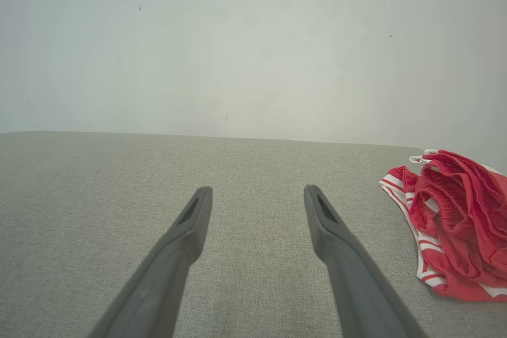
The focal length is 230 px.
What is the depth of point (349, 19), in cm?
49.4
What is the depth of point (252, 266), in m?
0.211
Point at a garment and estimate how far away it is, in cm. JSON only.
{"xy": [489, 230], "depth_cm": 19.0}
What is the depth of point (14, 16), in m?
0.526
